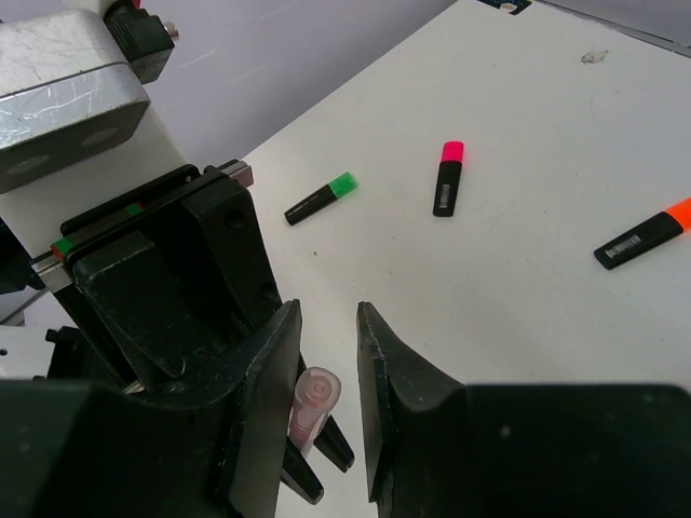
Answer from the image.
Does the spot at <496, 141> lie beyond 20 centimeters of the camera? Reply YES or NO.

YES

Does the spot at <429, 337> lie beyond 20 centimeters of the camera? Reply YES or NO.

YES

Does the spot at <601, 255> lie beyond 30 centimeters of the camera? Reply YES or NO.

YES

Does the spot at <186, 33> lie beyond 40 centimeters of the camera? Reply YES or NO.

YES

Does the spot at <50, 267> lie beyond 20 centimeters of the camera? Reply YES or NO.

NO

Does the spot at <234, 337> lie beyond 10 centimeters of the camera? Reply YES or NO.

YES

